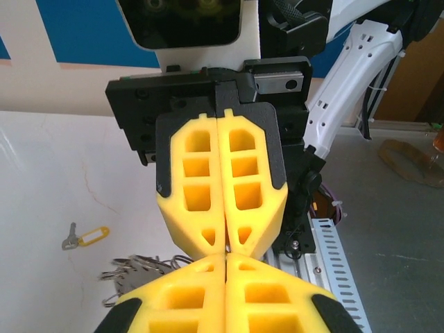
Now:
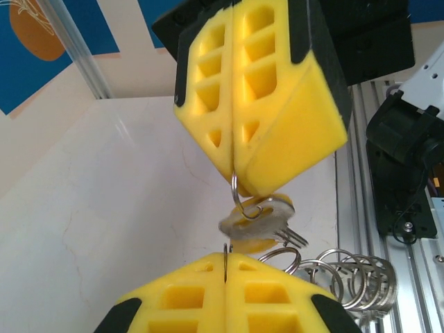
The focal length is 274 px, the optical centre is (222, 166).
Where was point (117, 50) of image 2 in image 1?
[7, 58]
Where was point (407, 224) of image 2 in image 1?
[294, 242]
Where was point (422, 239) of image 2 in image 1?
[305, 254]
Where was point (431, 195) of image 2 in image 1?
[311, 217]
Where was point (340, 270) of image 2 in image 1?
hidden
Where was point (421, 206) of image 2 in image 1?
[304, 226]
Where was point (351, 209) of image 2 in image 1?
hidden
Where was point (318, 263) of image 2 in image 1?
hidden
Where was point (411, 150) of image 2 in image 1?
[296, 180]
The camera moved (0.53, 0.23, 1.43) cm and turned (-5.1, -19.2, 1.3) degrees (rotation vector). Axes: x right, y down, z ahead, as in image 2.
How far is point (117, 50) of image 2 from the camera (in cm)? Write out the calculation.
Match in image 1: (7, 58)
Lens distortion: small
Without the rotation = (7, 58) rotated by (5.1, 19.2, -1.3) degrees = (121, 54)
Shift in x = 121 - 117 = 4 px, too small to triangulate
Depth by eye ≈ 76.2 cm
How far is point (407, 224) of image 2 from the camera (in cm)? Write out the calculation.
Match in image 1: (294, 242)
Lens distortion: small
Without the rotation = (294, 242) rotated by (5.1, 19.2, -1.3) degrees = (405, 223)
Shift in x = 405 - 407 = -2 px, too small to triangulate
Depth by eye ≈ 37.8 cm
